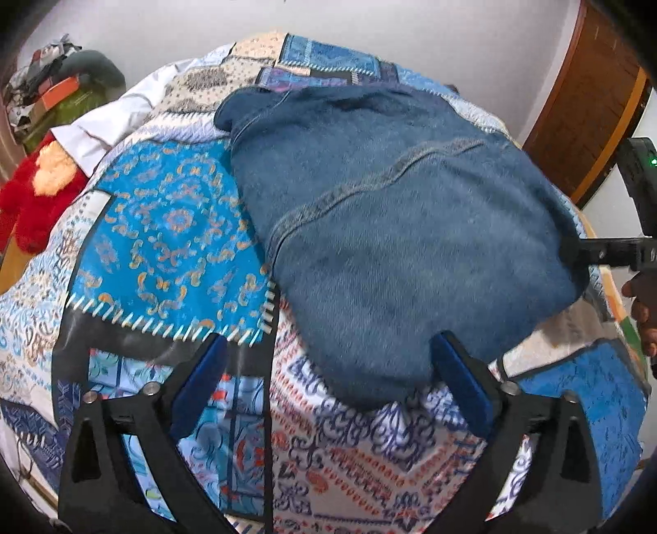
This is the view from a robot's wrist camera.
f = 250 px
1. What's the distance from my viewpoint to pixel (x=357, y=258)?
From where the picture was taken, pixel (x=357, y=258) is about 13.6 centimetres away.
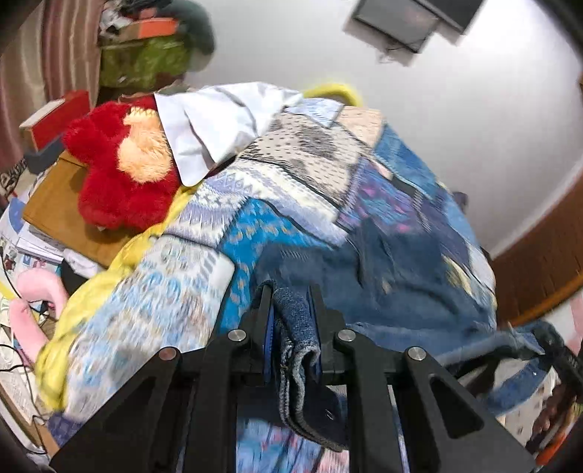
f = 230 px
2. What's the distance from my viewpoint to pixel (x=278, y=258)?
From where the picture was taken, pixel (x=278, y=258) is about 29.8 centimetres away.
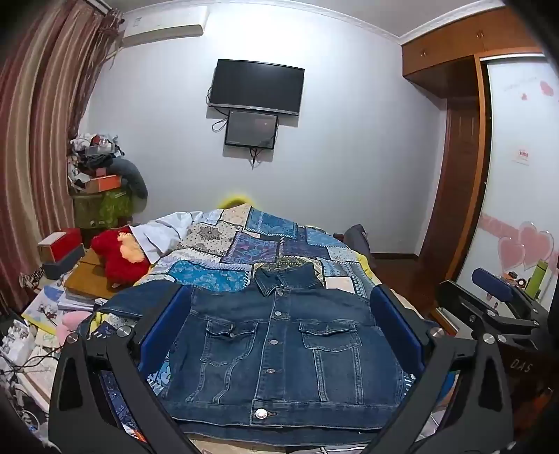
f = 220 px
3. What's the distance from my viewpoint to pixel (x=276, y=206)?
From where the picture was taken, pixel (x=276, y=206) is about 191.5 centimetres away.
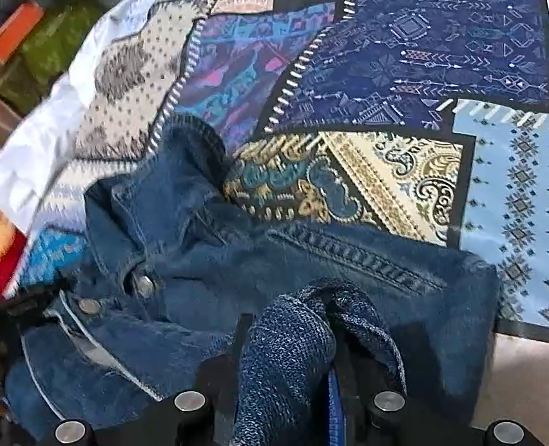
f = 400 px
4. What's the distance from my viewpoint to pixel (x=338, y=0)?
From where the picture was taken, pixel (x=338, y=0) is about 38.2 centimetres away.
